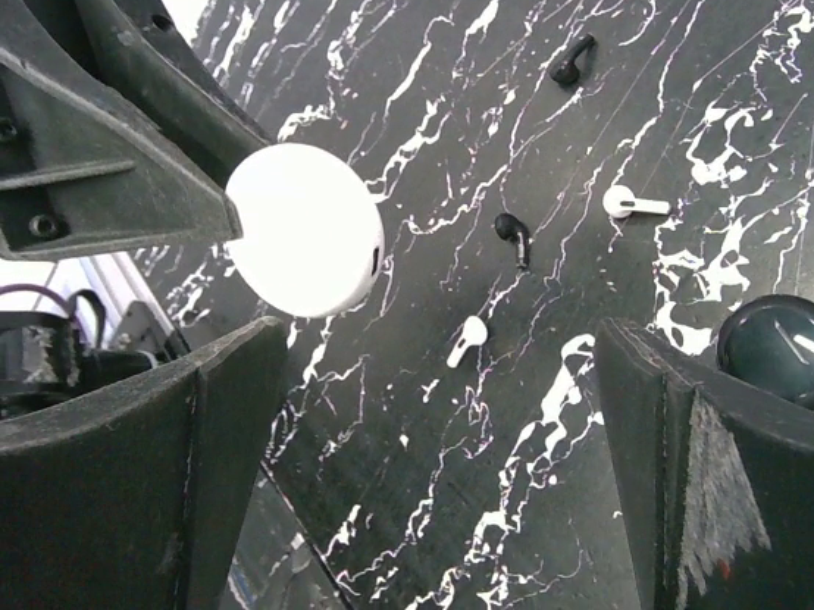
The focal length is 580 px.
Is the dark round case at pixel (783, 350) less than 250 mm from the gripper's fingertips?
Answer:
yep
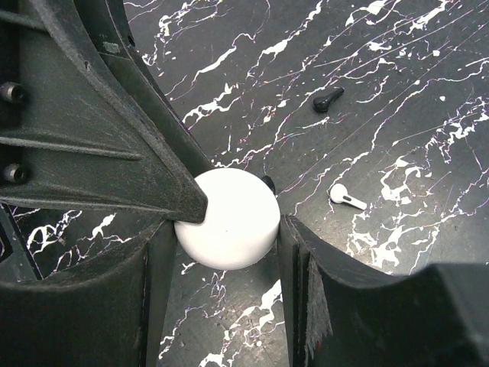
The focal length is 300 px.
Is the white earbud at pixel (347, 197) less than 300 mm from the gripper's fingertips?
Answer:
yep
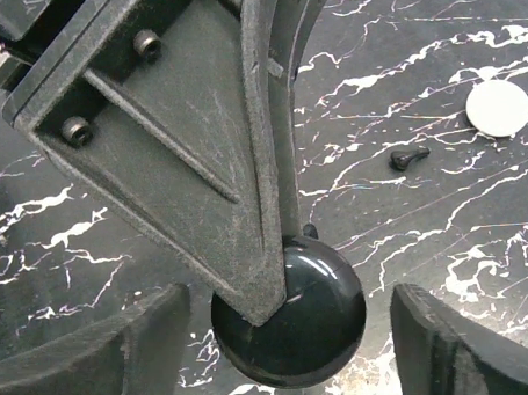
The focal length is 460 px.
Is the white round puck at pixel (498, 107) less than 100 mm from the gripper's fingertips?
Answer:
nope
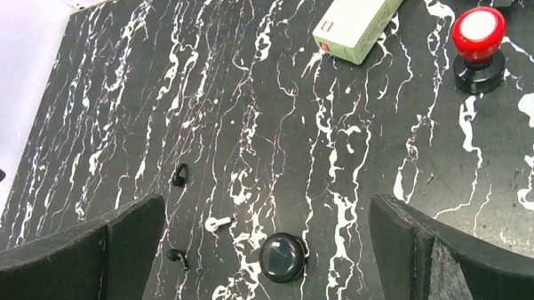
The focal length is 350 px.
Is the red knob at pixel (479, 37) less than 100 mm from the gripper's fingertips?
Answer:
nope
